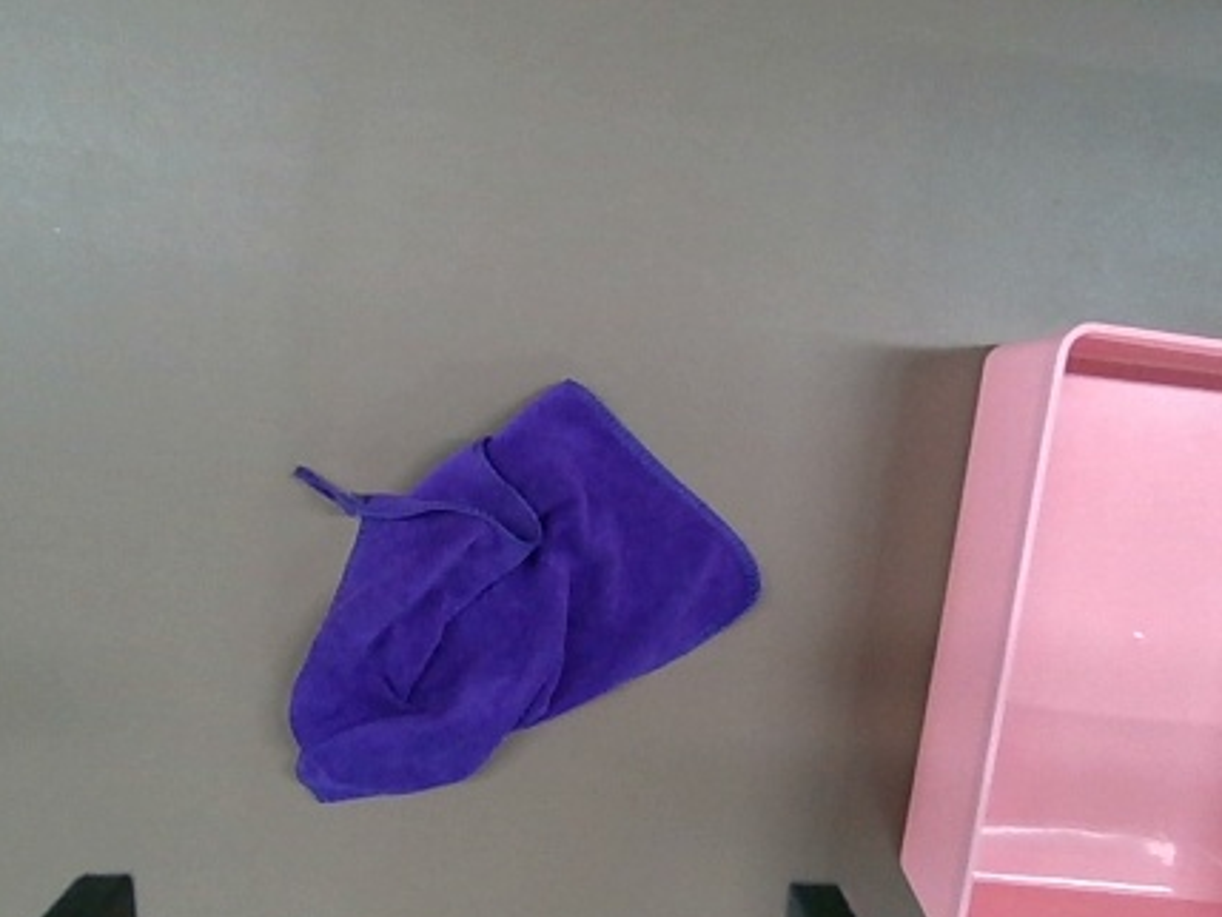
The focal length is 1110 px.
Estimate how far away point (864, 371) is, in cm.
58.5
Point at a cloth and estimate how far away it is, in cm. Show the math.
Location: (548, 568)
Edges: (308, 649), (713, 513)
Span in the image = √((713 - 308)² + (649 - 513)²) = 427 px
Physical span ≈ 22.6 cm
Distance from the camera = focal length · physical span / span in the image = 1110 · 22.6 / 427 = 58.7 cm
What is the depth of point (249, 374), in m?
0.577
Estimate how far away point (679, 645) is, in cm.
59.7
